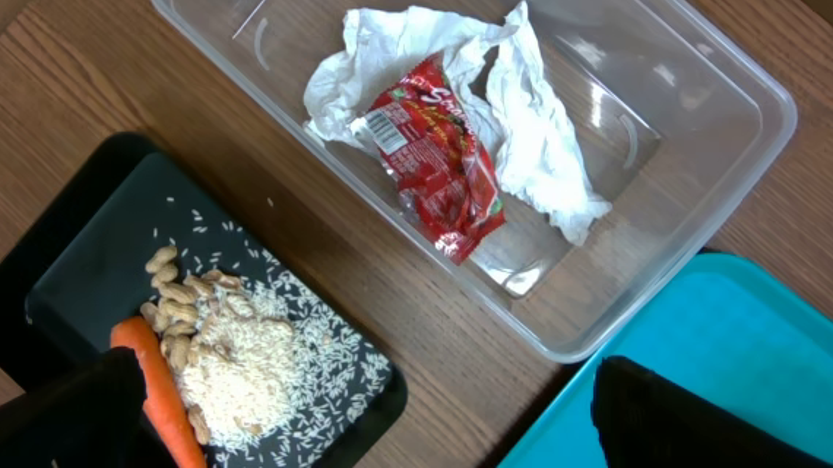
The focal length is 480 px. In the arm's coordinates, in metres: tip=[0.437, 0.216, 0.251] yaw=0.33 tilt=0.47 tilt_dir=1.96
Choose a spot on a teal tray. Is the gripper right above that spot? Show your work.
Teal tray: at (727, 334)
Going straight down, the gripper lands at: (378, 258)
Offset right in the image: about 0.247 m
Offset up in the image: about -0.050 m
Image right, in the arm's axes = (cos(yaw), sin(yaw)) = (cos(0.33), sin(0.33)) = (0.946, 0.324)
Image up, in the arm's axes = (-sin(yaw), cos(yaw)) = (-0.324, 0.946)
Move = offset right * image right + offset up * image up = 0.247 * (0.946, 0.324) + (-0.050) * (-0.324, 0.946) = (0.250, 0.033) m
Target = tip + move = (0.437, 0.216) + (0.250, 0.033) = (0.687, 0.249) m
Distance to move = sqrt(0.250^2 + 0.033^2) = 0.252 m
Lined up (within 0.02 m)? 0.252 >= 0.02, so no
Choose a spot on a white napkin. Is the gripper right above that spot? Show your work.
White napkin: at (522, 125)
Going straight down, the gripper lands at: (378, 258)
Offset right in the image: about 0.095 m
Offset up in the image: about 0.093 m
Image right, in the arm's axes = (cos(yaw), sin(yaw)) = (cos(0.33), sin(0.33)) = (0.946, 0.324)
Image up, in the arm's axes = (-sin(yaw), cos(yaw)) = (-0.324, 0.946)
Move = offset right * image right + offset up * image up = 0.095 * (0.946, 0.324) + 0.093 * (-0.324, 0.946) = (0.060, 0.119) m
Target = tip + move = (0.437, 0.216) + (0.060, 0.119) = (0.497, 0.335) m
Distance to move = sqrt(0.060^2 + 0.119^2) = 0.133 m
Lined up (within 0.02 m)? 0.133 >= 0.02, so no
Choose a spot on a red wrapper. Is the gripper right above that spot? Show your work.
Red wrapper: at (415, 122)
Going straight down, the gripper lands at: (378, 258)
Offset right in the image: about 0.023 m
Offset up in the image: about 0.091 m
Image right, in the arm's axes = (cos(yaw), sin(yaw)) = (cos(0.33), sin(0.33)) = (0.946, 0.324)
Image up, in the arm's axes = (-sin(yaw), cos(yaw)) = (-0.324, 0.946)
Move = offset right * image right + offset up * image up = 0.023 * (0.946, 0.324) + 0.091 * (-0.324, 0.946) = (-0.008, 0.094) m
Target = tip + move = (0.437, 0.216) + (-0.008, 0.094) = (0.429, 0.310) m
Distance to move = sqrt((-0.008)^2 + 0.094^2) = 0.094 m
Lined up (within 0.02 m)? 0.094 >= 0.02, so no
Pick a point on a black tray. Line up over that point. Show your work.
Black tray: at (91, 240)
Going straight down, the gripper lands at: (378, 258)
Offset right in the image: about -0.217 m
Offset up in the image: about 0.010 m
Image right, in the arm's axes = (cos(yaw), sin(yaw)) = (cos(0.33), sin(0.33)) = (0.946, 0.324)
Image up, in the arm's axes = (-sin(yaw), cos(yaw)) = (-0.324, 0.946)
Move = offset right * image right + offset up * image up = -0.217 * (0.946, 0.324) + 0.010 * (-0.324, 0.946) = (-0.209, -0.061) m
Target = tip + move = (0.437, 0.216) + (-0.209, -0.061) = (0.228, 0.155) m
Distance to move = sqrt((-0.209)^2 + (-0.061)^2) = 0.218 m
Lined up before moving (within 0.02 m)? 0.218 >= 0.02, so no
